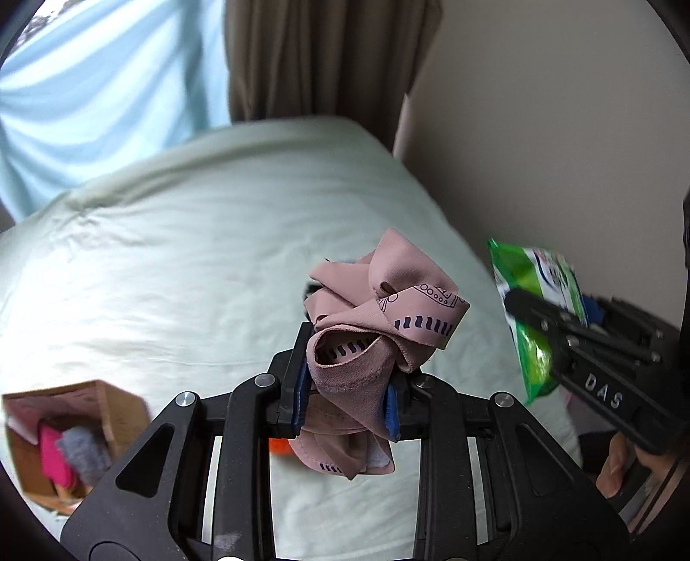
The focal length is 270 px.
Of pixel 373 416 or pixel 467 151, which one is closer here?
pixel 373 416

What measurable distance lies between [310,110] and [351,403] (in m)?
0.80

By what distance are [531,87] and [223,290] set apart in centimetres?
68.0

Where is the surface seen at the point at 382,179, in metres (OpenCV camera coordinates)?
(0.079, -0.186, 0.547)

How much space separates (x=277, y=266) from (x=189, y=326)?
16.1 cm

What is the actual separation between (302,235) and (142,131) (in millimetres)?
752

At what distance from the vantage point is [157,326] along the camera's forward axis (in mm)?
305

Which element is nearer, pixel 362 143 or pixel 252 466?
pixel 252 466

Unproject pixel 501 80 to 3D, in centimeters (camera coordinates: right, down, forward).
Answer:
(34.2, -40.8, 40.1)

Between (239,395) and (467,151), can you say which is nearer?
(239,395)

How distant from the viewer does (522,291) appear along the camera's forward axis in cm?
14.2

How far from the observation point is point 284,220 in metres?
0.45

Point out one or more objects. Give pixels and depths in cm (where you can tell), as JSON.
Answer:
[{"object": "crumpled pink patterned cloth", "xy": [380, 311], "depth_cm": 8.9}, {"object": "open cardboard box", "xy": [121, 410]}]

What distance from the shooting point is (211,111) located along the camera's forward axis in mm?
704

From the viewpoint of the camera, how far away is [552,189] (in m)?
0.40

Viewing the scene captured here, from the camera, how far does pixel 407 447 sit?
0.26 metres

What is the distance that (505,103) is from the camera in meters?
0.42

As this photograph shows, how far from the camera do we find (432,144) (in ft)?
2.23
